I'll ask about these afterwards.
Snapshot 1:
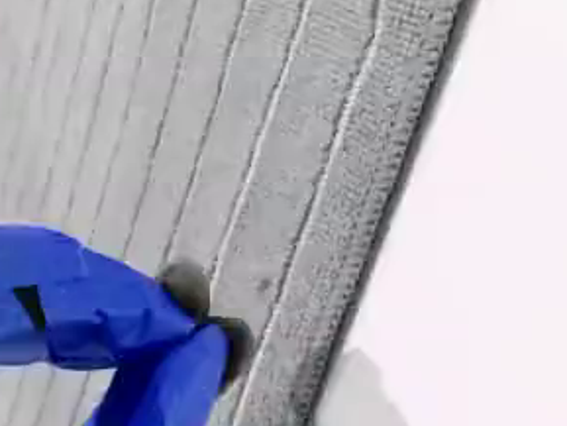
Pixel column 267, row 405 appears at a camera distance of 162 millimetres.
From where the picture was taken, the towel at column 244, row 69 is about 189 millimetres away.
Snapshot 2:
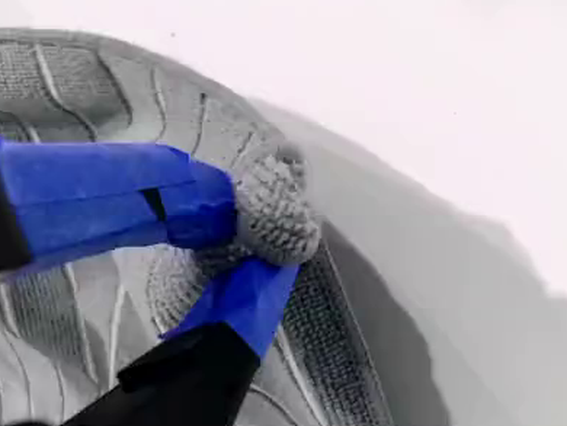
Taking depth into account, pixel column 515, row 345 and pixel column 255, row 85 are 115 millimetres apart.
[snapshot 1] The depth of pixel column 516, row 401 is 115 millimetres.
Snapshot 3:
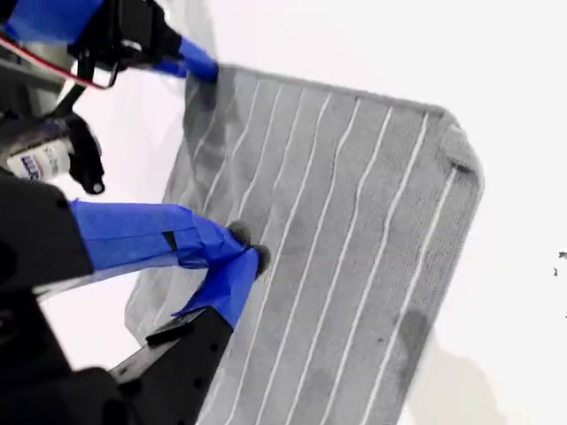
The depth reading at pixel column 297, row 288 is 278 millimetres.
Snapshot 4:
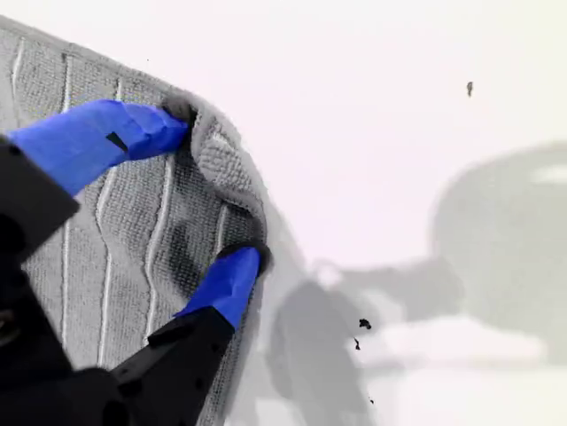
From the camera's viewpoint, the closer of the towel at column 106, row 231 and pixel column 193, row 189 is pixel column 193, row 189.
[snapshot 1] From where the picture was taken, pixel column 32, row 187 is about 306 millimetres away.
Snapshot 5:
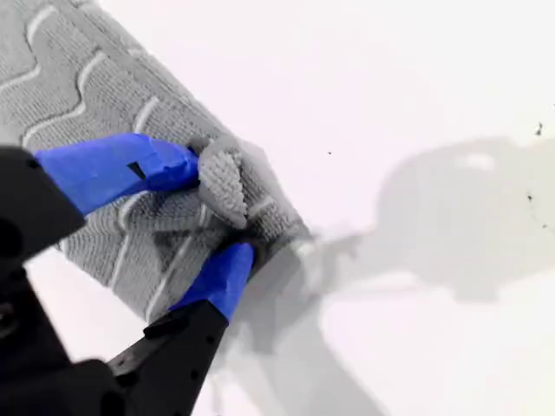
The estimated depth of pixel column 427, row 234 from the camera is 138 millimetres.
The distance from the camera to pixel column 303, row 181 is 148 millimetres.
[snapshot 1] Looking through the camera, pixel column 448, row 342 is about 126 millimetres away.
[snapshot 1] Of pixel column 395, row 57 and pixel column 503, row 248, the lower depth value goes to pixel column 503, row 248.
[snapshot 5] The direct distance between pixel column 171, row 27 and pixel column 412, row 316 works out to 142 millimetres.
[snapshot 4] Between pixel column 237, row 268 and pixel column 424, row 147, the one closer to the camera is pixel column 424, row 147.
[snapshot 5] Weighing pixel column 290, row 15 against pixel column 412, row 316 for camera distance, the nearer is pixel column 290, row 15.
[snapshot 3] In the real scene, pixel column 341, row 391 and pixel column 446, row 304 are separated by 91 millimetres, point to point.
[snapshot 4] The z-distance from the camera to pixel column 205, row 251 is 153 millimetres.
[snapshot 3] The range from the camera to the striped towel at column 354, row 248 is 247 millimetres.
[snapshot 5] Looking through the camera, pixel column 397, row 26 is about 113 millimetres away.
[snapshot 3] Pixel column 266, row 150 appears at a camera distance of 303 millimetres.
